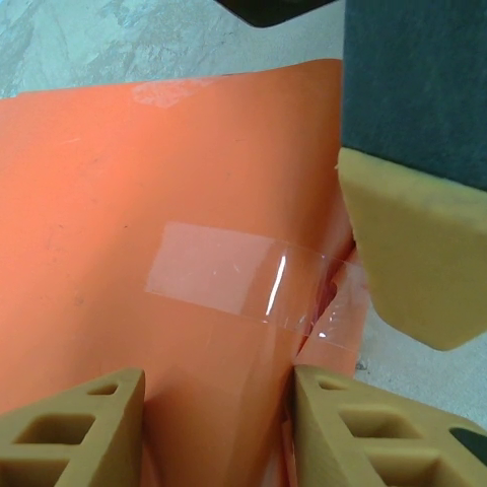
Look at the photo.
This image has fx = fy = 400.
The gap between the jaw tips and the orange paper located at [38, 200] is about 0.09 meters.
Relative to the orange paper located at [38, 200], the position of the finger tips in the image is lower.
